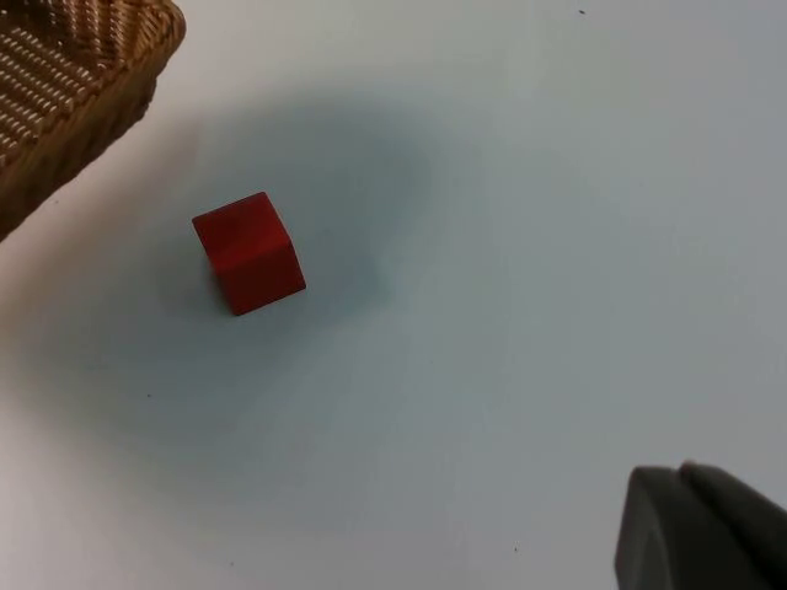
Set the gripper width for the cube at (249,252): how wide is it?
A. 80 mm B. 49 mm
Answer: B.
